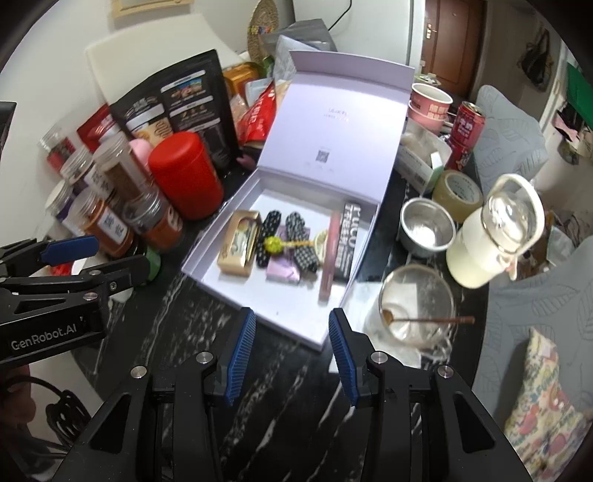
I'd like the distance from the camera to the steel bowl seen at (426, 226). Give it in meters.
0.347 m
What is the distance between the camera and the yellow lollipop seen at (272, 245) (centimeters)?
32.4 cm
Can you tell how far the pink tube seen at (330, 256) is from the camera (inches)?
12.5 in
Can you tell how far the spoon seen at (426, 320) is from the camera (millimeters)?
213 mm
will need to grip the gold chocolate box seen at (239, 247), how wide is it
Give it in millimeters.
52 mm
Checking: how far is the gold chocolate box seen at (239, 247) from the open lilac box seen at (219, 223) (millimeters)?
59 mm
